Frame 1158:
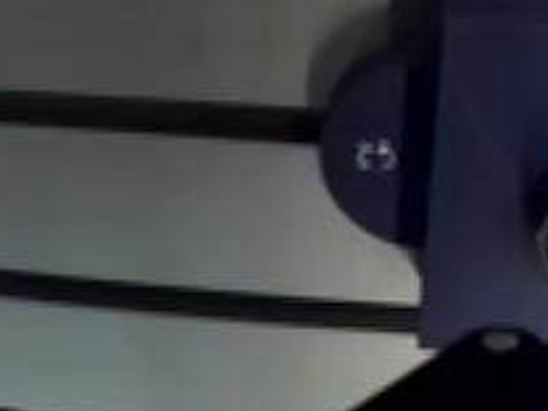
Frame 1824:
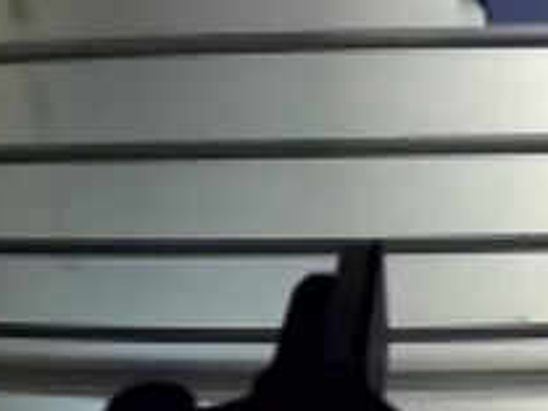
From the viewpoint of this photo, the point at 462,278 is 0.472 metres away.
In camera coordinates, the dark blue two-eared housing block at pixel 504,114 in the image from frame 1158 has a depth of 0.177 metres.
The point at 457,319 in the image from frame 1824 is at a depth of 0.482 metres.
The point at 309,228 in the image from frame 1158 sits 0.226 metres from the camera.
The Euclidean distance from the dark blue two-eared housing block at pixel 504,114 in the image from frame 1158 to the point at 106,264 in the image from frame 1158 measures 0.108 metres.
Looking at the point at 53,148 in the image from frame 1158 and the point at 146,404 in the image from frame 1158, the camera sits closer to the point at 53,148 in the image from frame 1158.
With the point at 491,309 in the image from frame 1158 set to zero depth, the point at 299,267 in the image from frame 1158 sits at 0.033 metres.
